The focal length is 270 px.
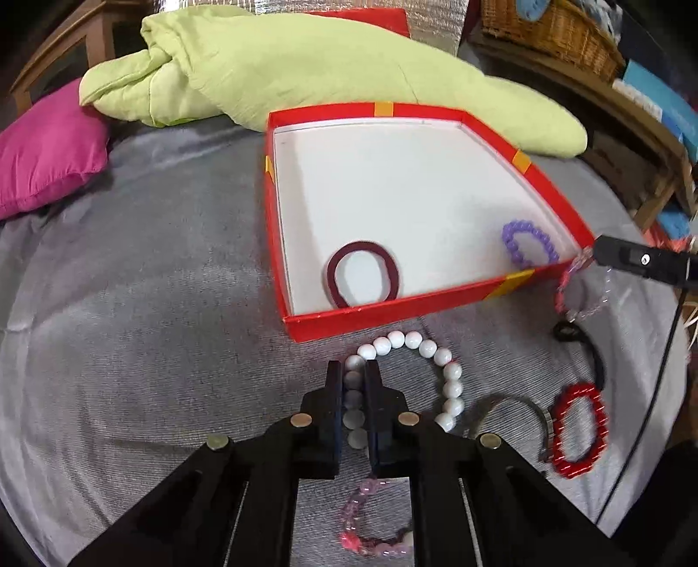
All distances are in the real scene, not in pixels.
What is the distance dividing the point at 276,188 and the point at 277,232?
6.4 centimetres

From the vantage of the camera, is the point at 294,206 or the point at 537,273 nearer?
the point at 537,273

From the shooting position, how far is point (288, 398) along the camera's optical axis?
0.401 feet

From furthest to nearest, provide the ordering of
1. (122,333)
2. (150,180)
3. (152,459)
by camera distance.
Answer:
(150,180), (122,333), (152,459)

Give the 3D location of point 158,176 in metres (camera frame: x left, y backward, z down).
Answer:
(0.234, -0.242, -0.151)

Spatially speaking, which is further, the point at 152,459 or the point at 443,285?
the point at 443,285

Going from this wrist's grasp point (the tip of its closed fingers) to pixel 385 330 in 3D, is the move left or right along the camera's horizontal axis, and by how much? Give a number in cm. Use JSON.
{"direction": "right", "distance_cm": 2.0}

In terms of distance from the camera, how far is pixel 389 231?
0.598ft

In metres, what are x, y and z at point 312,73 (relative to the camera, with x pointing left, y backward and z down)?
(0.042, -0.222, -0.256)

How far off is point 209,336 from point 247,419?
0.053m

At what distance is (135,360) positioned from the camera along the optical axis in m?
0.121

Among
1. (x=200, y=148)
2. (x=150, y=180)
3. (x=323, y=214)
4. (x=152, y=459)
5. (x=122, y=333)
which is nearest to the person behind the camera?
(x=152, y=459)

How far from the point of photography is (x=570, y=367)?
132mm

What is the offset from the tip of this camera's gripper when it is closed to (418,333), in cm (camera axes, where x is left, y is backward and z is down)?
(-3.7, -0.9, -1.7)

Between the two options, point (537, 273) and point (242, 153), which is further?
point (242, 153)

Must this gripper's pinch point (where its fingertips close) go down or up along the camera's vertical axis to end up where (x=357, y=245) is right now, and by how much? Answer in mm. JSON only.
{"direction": "up", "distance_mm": 70}

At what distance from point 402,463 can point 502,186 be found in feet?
0.875

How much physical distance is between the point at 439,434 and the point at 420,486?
0.022 meters

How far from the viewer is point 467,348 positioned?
0.460ft

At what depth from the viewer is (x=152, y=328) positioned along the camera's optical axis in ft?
0.439

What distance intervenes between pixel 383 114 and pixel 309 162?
5.42 inches

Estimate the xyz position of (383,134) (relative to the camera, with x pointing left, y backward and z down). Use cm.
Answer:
(-4.0, -26.1, -18.7)

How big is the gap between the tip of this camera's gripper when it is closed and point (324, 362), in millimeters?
13

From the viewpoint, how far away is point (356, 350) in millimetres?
140

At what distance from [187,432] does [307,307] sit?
0.096 meters

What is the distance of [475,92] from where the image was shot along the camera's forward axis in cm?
26.4

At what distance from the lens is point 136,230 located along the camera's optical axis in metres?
0.183
